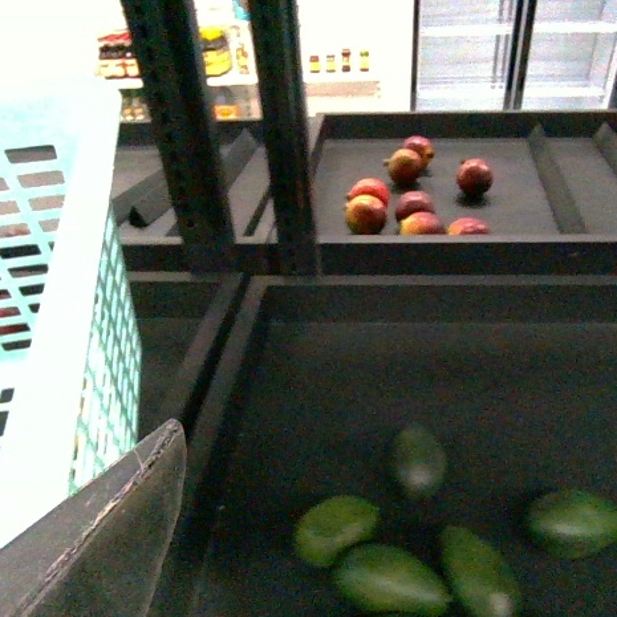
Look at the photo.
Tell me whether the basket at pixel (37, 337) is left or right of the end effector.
Left
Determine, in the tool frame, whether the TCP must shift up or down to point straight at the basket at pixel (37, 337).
Down
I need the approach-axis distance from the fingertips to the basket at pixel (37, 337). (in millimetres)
87 mm
